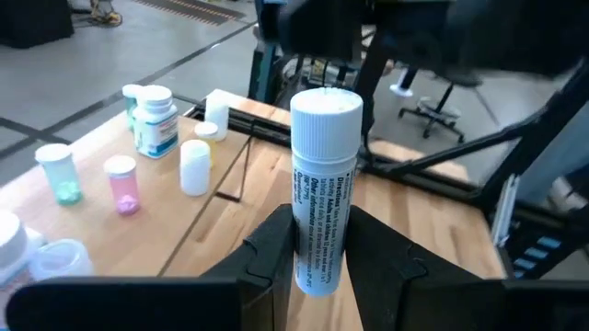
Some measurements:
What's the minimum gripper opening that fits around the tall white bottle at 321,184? Around 1.8 centimetres
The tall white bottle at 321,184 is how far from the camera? Around 8.5 centimetres
